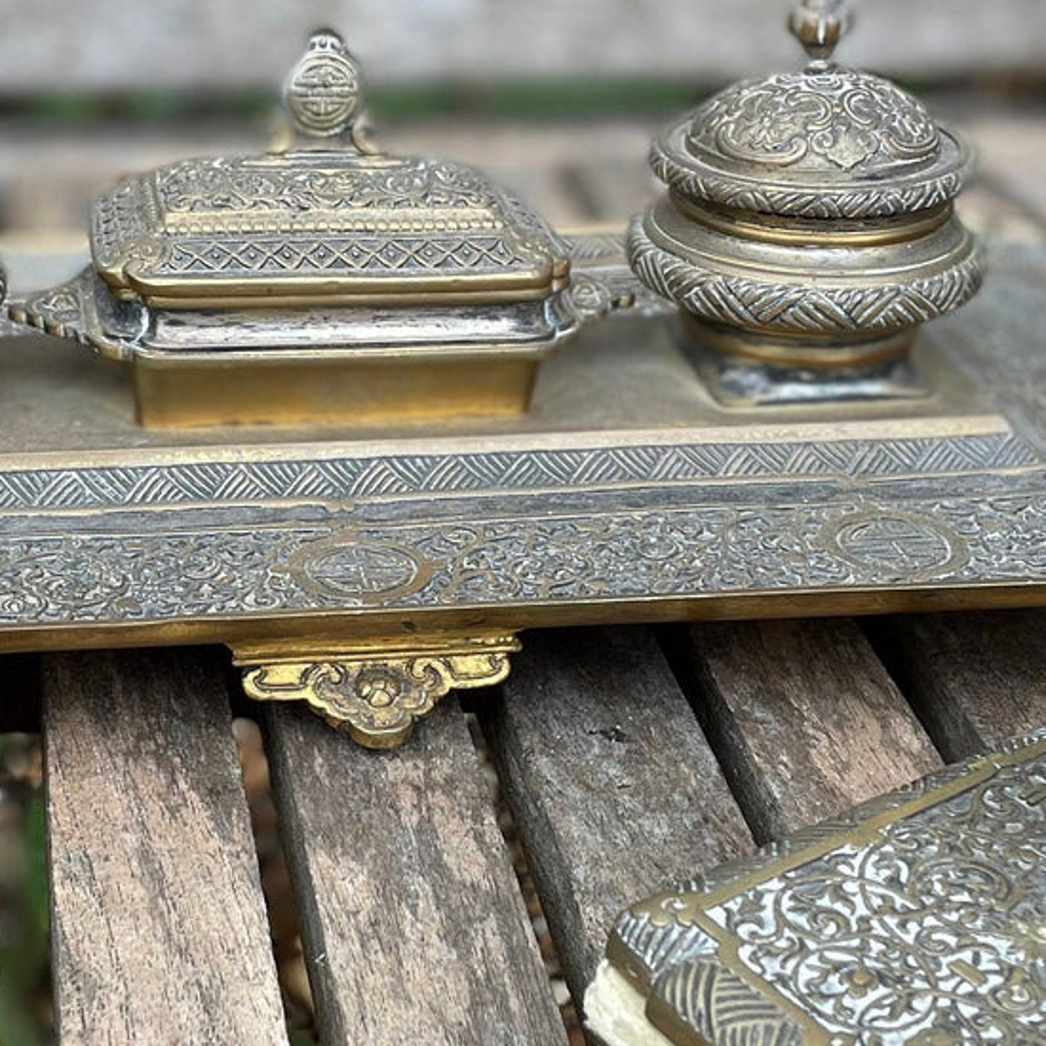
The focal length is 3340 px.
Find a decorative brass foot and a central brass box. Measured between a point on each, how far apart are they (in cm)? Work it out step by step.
Decorative brass foot: pixel (373, 681), depth ~ 51.3 cm
Central brass box: pixel (318, 276), depth ~ 52.7 cm
Difference across the image ~ 6.4 cm
Depth difference = 52.7 - 51.3 = 1.4 cm
Straight-line distance = sqrt(difference across the image**2 + depth difference**2) = sqrt(6.4**2 + 1.4**2) = 6.6 cm
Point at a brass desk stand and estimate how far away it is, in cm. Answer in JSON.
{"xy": [234, 415], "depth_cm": 54.1}
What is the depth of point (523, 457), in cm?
53.7
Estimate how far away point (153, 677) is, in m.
0.534
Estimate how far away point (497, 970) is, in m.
0.478
